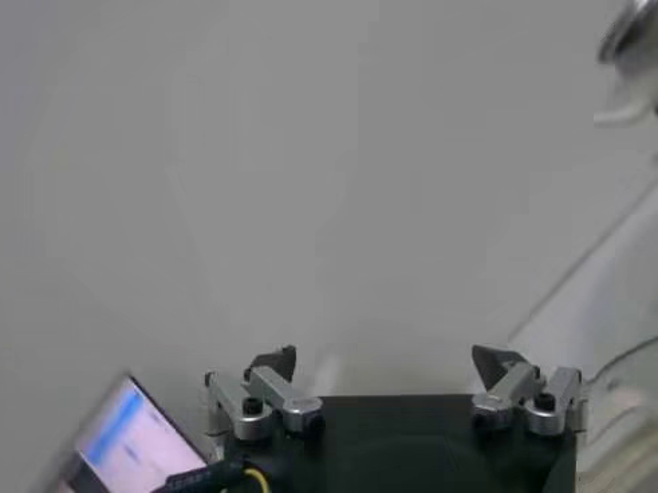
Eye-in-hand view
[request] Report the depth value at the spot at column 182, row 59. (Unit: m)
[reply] 0.683 meters
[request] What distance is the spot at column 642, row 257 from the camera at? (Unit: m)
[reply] 0.501 meters
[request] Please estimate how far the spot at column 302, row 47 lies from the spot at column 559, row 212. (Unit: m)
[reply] 0.448 meters
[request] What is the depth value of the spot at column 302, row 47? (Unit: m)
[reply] 0.648 meters
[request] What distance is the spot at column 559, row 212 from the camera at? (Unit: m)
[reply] 0.622 meters
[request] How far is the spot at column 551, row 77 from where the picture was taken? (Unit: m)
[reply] 0.592 meters
